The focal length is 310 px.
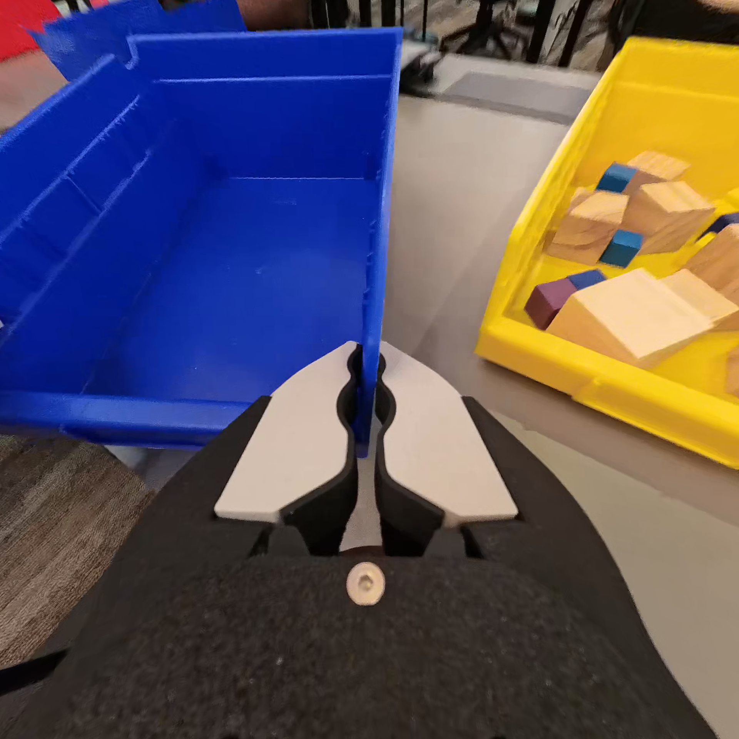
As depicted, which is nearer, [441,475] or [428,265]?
[441,475]

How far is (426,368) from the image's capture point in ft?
0.353

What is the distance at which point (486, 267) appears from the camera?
0.275m

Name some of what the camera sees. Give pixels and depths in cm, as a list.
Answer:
- yellow box (560, 368): 16.9 cm

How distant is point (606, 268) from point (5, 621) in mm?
1327

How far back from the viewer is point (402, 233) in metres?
0.305

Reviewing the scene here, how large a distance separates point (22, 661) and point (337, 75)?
123.2cm

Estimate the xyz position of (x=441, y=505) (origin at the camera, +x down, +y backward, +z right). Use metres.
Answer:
(0.029, -0.065, 0.015)

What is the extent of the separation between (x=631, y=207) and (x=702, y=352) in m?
0.132

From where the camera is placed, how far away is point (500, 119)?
41.5cm

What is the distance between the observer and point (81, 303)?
201 millimetres

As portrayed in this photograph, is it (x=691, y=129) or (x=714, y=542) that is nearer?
(x=714, y=542)

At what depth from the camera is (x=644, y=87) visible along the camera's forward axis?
0.262 metres

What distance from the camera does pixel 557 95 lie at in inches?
17.40

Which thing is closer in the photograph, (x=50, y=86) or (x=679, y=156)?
(x=679, y=156)

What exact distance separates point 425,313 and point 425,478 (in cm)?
19.7

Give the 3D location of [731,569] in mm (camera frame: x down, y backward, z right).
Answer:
(101, -156, 182)

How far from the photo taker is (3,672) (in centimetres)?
37.6
